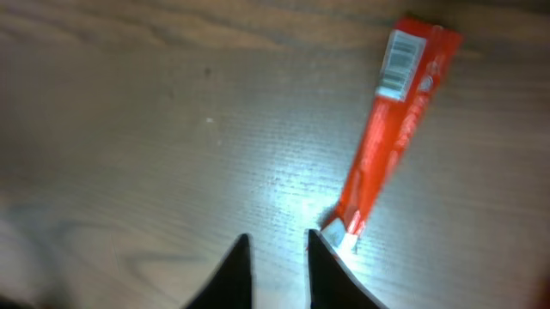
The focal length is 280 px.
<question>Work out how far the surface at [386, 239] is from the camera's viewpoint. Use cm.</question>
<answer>Approximately 18 cm.</answer>
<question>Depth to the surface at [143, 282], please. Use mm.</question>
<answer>292 mm, roughly.</answer>
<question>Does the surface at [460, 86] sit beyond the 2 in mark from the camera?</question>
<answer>Yep.</answer>
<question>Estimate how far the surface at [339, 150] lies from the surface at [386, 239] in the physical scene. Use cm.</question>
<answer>That's roughly 7 cm.</answer>
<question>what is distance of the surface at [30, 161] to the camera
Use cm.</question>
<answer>Maybe 31 cm.</answer>
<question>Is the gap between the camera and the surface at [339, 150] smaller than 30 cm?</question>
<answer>Yep.</answer>
